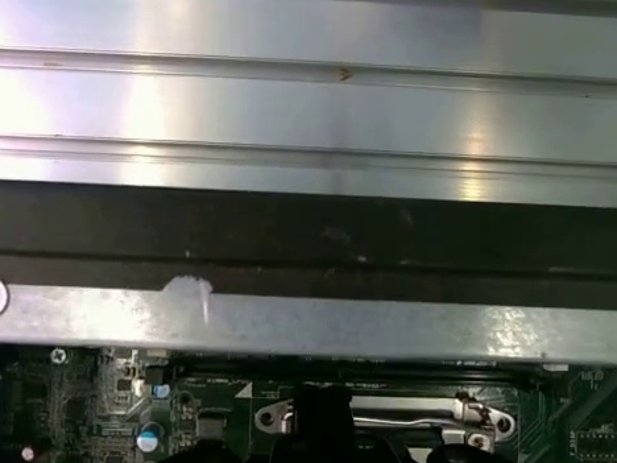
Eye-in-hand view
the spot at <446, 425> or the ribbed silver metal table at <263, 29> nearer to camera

The spot at <446, 425>

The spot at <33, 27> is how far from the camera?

230 mm

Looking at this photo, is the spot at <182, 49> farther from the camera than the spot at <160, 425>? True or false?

True

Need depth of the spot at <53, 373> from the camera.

201 mm

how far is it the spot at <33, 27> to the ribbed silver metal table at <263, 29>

106 mm

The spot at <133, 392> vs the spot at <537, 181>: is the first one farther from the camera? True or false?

False

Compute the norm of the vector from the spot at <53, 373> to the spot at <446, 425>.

154 mm

